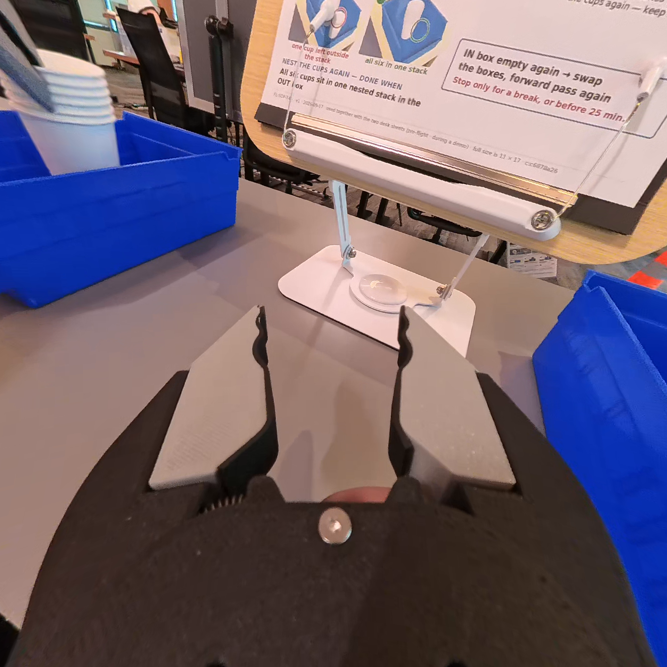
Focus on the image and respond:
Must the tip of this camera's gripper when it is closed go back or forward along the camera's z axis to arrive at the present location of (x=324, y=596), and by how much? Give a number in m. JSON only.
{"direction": "back", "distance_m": 0.111}

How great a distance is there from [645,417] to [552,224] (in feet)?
0.39

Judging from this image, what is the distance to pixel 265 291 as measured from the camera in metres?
0.32

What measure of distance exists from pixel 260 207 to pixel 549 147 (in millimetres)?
435

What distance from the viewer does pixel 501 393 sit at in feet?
0.27

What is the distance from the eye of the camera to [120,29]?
2240mm

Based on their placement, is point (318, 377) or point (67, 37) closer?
point (318, 377)

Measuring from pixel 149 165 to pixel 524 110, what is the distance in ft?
1.03

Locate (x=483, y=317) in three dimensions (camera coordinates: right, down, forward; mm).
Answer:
(192, -21, 360)

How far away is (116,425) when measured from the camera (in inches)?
7.36

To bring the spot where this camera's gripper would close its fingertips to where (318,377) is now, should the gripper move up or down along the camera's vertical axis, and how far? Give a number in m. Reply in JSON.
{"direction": "down", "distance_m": 0.053}

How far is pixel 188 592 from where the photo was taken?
0.04m

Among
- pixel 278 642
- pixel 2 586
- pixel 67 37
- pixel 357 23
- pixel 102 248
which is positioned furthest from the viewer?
pixel 67 37

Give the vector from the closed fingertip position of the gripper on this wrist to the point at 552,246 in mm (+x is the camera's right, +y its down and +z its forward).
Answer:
(150, -45, 38)

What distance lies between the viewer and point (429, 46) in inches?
7.41

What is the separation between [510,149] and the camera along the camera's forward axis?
18.4 cm

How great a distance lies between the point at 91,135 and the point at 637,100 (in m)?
0.47

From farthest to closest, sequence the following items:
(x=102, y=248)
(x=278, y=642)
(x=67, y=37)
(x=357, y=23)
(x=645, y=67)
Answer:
(x=67, y=37)
(x=102, y=248)
(x=357, y=23)
(x=645, y=67)
(x=278, y=642)

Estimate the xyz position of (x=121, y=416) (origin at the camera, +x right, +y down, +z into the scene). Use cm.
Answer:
(-14.5, 5.7, 19.2)

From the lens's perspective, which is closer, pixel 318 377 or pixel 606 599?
pixel 606 599

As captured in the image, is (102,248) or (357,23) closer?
(357,23)

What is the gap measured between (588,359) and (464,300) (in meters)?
0.17

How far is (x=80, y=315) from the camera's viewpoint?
0.818ft

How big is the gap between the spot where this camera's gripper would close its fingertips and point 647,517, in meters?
0.18

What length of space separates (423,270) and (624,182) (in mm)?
261

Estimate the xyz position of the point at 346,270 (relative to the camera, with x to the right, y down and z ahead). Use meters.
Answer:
(0.017, -0.085, 0.380)

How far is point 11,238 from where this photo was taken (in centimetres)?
20.7
